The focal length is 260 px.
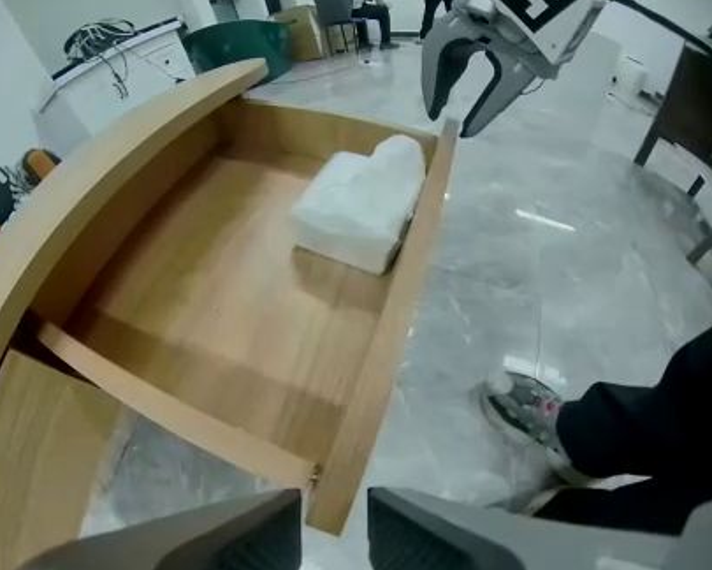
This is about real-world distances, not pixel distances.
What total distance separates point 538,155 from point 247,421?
1336mm

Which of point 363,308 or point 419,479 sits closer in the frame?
point 363,308

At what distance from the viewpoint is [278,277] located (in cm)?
21.7

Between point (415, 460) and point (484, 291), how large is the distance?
15.40 inches

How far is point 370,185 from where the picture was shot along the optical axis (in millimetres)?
217

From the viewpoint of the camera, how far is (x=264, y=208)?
26.5 centimetres

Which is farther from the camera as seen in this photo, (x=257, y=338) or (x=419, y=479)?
(x=419, y=479)

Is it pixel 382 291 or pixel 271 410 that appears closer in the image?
pixel 271 410

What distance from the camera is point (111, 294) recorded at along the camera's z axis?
188 millimetres

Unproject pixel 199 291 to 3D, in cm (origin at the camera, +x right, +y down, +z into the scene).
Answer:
(-13.0, 0.0, 20.2)

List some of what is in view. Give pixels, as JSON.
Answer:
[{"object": "curved tabletop", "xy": [23, 284]}]

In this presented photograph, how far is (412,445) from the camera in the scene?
1.273 ft

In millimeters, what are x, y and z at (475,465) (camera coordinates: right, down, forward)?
(211, 288, 361)

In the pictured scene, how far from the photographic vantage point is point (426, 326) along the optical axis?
0.533m

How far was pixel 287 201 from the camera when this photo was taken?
27.3cm

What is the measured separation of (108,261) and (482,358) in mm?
590

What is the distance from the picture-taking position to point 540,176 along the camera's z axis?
884 millimetres

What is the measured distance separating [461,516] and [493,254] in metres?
0.681
